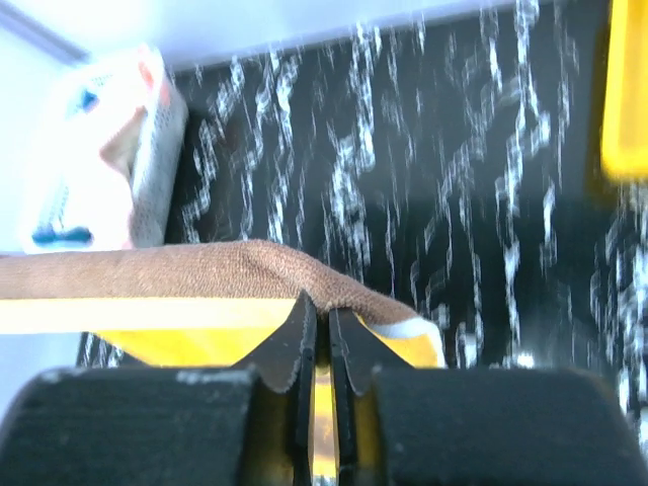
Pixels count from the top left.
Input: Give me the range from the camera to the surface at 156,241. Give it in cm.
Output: 65.8 centimetres
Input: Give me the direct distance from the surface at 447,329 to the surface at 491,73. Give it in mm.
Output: 327 millimetres
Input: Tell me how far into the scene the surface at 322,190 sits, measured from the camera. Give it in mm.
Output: 572 millimetres
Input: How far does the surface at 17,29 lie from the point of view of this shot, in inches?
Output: 25.6 inches
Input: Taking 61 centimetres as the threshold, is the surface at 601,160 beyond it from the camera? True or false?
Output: false
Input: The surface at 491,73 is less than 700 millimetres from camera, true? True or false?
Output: true
